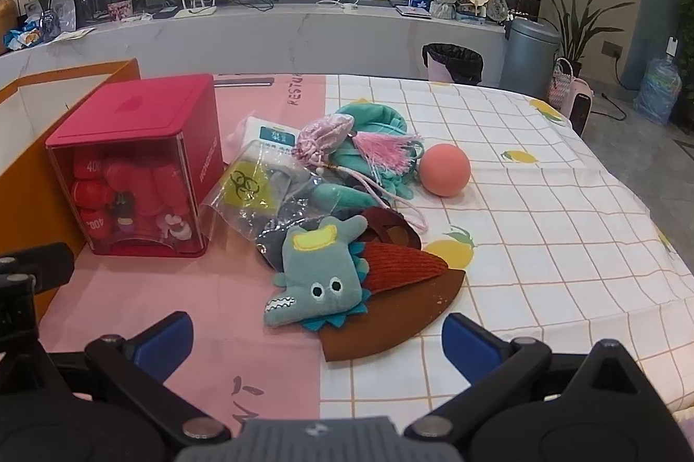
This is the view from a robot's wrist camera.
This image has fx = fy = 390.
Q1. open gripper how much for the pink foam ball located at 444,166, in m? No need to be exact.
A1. ~0.05 meters

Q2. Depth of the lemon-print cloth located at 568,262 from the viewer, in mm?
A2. ~315 millimeters

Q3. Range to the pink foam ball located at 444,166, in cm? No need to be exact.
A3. ~37 centimeters

